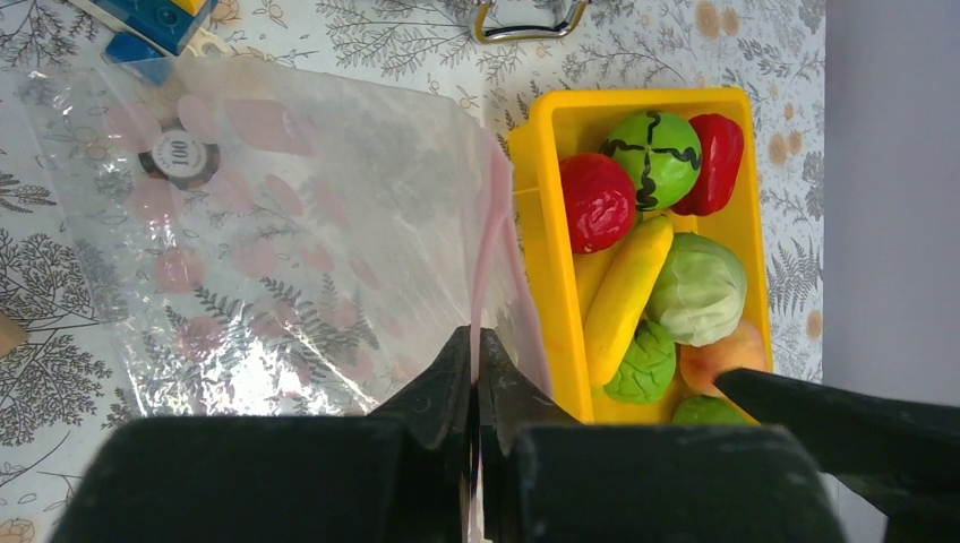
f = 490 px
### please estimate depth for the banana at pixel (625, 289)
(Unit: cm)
It's roughly 36.5 cm from the lens.

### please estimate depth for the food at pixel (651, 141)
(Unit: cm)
It's roughly 36.5 cm from the lens.

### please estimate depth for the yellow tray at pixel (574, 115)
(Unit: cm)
It's roughly 37.0 cm from the lens.

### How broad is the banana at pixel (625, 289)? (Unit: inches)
It measures about 1.4 in.

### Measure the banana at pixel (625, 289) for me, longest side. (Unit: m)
It's 0.139 m long.

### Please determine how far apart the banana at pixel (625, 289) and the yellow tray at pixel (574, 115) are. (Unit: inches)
It comes to 5.4 in.

